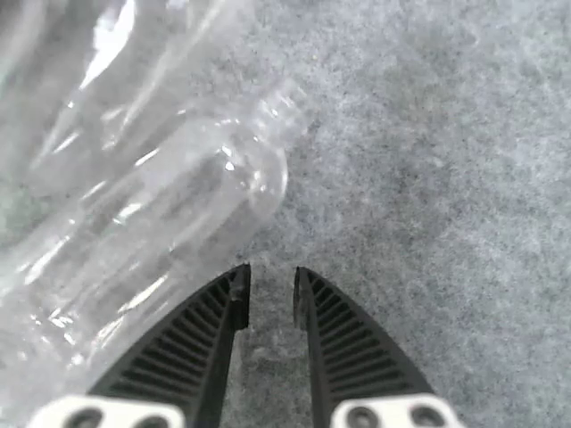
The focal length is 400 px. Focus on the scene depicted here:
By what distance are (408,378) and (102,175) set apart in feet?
0.370

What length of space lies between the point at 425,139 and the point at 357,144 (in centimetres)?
2.5

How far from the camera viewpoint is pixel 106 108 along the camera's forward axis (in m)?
0.137

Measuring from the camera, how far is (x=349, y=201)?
5.57 inches

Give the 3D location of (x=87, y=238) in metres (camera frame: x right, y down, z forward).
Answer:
(-0.068, 0.008, 0.133)

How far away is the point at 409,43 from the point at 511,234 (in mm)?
79

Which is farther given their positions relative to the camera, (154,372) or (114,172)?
(114,172)

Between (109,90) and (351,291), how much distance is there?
0.108m

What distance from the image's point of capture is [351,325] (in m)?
0.102

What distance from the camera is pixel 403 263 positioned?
5.54 inches

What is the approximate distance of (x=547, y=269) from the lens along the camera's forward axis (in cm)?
14.5

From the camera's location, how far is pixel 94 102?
138mm

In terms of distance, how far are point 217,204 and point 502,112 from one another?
109 mm

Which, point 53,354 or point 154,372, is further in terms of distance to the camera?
point 53,354

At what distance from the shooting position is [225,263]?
0.137 m

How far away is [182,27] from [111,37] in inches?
0.96

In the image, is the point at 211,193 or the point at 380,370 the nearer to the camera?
the point at 380,370

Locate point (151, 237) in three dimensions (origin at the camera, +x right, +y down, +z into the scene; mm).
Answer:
(-48, 8, 135)

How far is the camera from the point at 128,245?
0.439ft

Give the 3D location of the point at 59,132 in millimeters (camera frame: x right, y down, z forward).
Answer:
(-79, -28, 136)

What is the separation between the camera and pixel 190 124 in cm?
14.0
